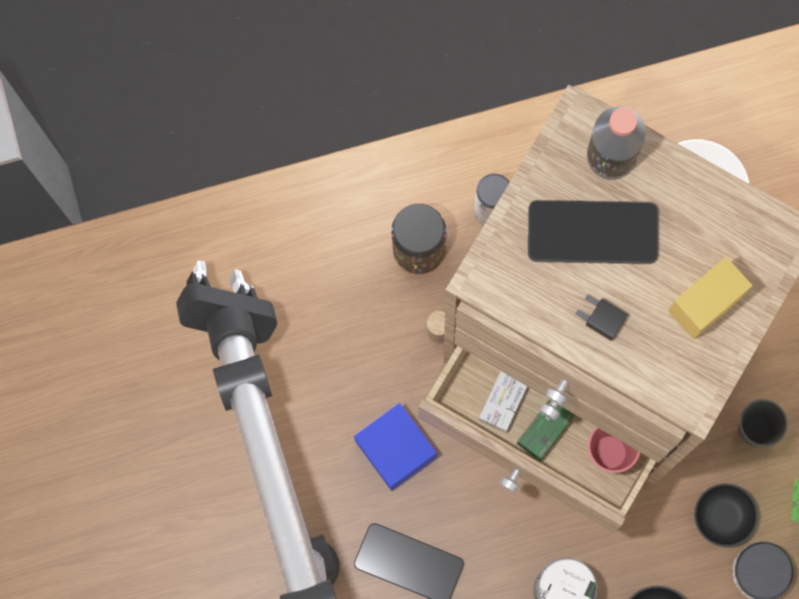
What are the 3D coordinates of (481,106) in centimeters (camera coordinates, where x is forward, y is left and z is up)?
(416.4, -15.9, 37.3)

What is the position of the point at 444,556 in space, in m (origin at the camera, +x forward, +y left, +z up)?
(3.140, -0.066, -0.375)

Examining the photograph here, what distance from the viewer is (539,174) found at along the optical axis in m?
2.63

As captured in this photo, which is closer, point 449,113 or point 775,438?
point 775,438

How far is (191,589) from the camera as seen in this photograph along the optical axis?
3145 millimetres

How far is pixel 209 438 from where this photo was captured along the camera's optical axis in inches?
125.35

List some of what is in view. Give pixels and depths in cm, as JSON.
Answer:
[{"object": "bowl", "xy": [726, 515], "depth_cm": 314.8}, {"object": "jar", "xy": [419, 238], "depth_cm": 307.8}]

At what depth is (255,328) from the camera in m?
3.02

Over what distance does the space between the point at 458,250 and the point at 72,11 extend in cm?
131.8

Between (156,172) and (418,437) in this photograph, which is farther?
(156,172)

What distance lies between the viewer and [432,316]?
3.13 m

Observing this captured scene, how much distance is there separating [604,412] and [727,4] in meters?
1.68

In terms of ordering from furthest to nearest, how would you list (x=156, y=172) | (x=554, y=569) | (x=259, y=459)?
(x=156, y=172) → (x=554, y=569) → (x=259, y=459)

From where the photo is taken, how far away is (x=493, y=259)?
261.3cm

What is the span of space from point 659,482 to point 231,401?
68.1 centimetres

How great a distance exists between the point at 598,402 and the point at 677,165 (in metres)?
0.31

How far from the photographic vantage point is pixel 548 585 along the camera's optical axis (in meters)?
3.02

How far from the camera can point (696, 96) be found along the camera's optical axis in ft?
10.71
